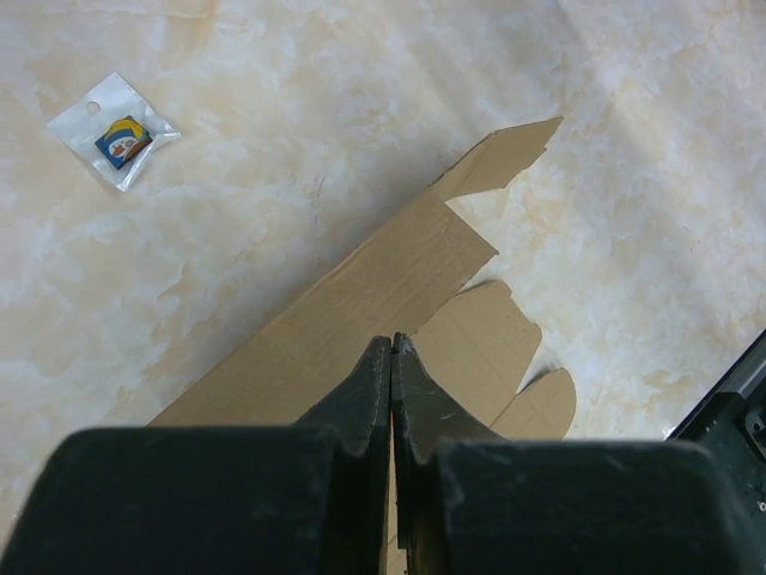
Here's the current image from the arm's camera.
1. Estimate the position of the small white packet with respect to the gripper's fingertips: three numbers x, y, z in inches, camera axes x right, y down, z forward.
-6.4, -4.4, 4.8
